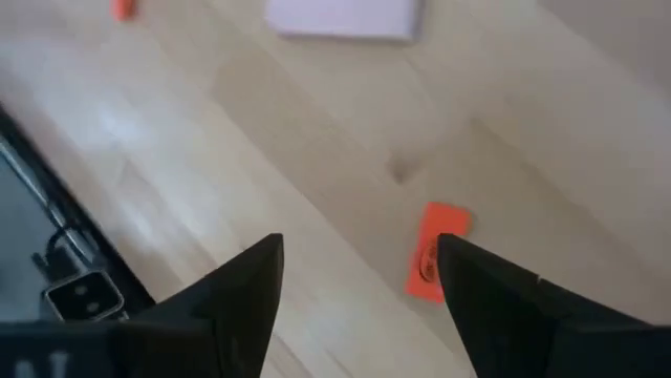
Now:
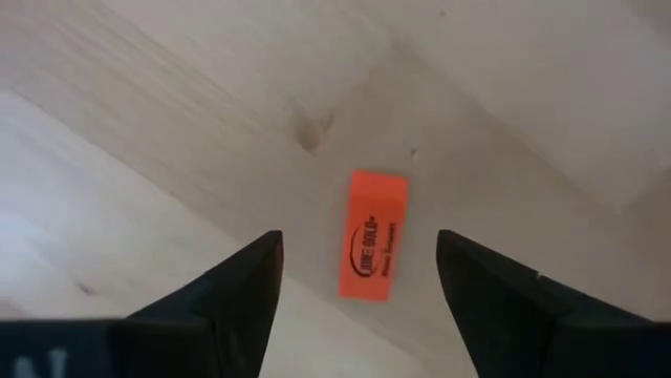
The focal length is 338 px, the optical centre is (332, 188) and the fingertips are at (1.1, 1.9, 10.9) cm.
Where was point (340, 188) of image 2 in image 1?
[418, 213]
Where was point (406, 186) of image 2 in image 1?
[467, 216]
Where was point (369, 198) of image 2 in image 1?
[437, 223]
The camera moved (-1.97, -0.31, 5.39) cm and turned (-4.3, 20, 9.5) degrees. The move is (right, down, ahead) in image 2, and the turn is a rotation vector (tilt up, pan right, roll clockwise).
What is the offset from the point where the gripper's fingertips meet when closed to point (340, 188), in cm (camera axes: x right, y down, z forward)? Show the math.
In image 1: (418, 213)
Lens distortion: small
Without the rotation = (418, 213) rotated by (4.3, -20, -9.5) degrees = (299, 183)
Disparity in x = 299 - 340 = -41 px
Pixels from centre = 299 - 332 = -33 px
Depth = (focal length * move right - pixels from centre * move ahead) / disparity = (338 * (-1.97) - (-33) * 5.39) / (-41) = (-665.86 - (-177.87)) / (-41) = -487.99 / (-41) = 11.9 cm
Right of the camera = (x - centre x) * depth / focal length = (340 - 332) * 11.9 / 338 = 0.3 cm
Down from the camera = (y - centre y) * depth / focal length = (188 - 188) * 11.9 / 338 = 0.0 cm
Offset = (right, down, depth) - fingertips = (0.3, 0.0, 11.9) - (1.1, 1.9, 10.9) = (-0.8, -1.9, 1.0) cm
Between the fingers? no
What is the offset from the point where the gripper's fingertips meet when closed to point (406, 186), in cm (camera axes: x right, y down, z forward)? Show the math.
In image 1: (467, 216)
Lens distortion: small
Without the rotation = (467, 216) rotated by (4.3, -20, -9.5) degrees = (343, 178)
Disparity in x = 343 - 406 = -63 px
Pixels from centre = 343 - 332 = 11 px
Depth = (focal length * move right - pixels from centre * move ahead) / disparity = (338 * (-1.97) - 11 * 5.39) / (-63) = (-665.86 - 59.29) / (-63) = -725.15 / (-63) = 11.5 cm
Right of the camera = (x - centre x) * depth / focal length = (406 - 332) * 11.5 / 338 = 2.5 cm
Down from the camera = (y - centre y) * depth / focal length = (186 - 188) * 11.5 / 338 = -0.1 cm
Offset = (right, down, depth) - fingertips = (2.5, -0.1, 11.5) - (1.1, 1.9, 10.9) = (1.4, -2.0, 0.6) cm
Between the fingers? maybe
